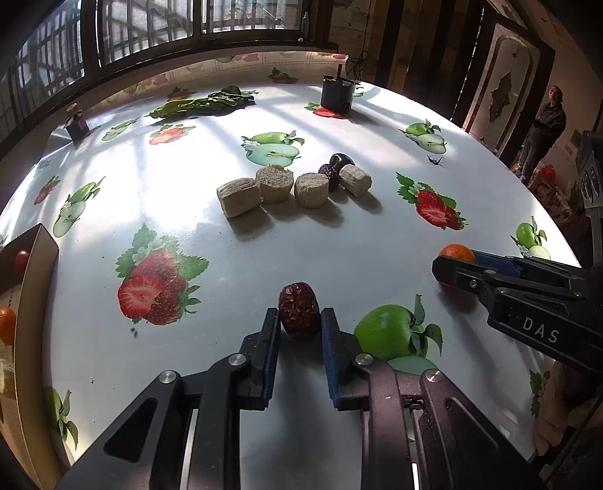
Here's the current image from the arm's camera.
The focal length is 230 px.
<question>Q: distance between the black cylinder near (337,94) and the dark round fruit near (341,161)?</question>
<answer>about 22.2 cm</answer>
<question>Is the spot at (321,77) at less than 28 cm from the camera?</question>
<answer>nope</answer>
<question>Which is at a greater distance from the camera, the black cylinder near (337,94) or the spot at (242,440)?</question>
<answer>the black cylinder near (337,94)</answer>
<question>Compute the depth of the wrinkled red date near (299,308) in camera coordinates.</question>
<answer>about 11.8 cm</answer>
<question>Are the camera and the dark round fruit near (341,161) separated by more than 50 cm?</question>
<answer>nope</answer>
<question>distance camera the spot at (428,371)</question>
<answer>about 6.5 cm</answer>
